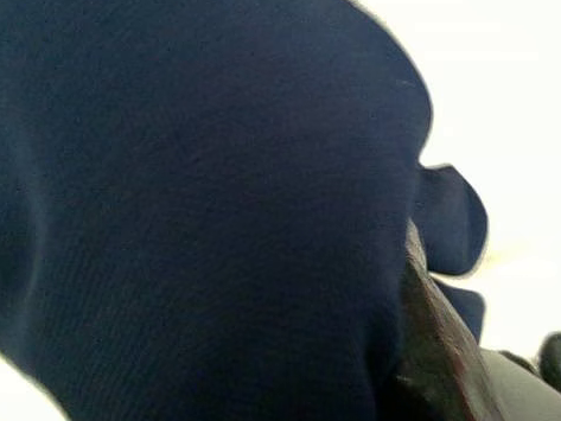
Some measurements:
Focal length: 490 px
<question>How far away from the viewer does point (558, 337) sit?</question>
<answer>654 mm.</answer>
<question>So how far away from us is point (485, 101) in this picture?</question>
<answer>677 mm.</answer>
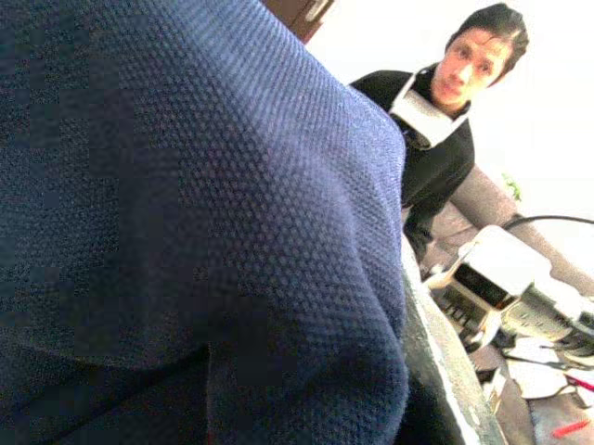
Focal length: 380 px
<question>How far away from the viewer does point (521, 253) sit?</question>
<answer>265 mm.</answer>
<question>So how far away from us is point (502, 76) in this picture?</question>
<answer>841 mm.</answer>
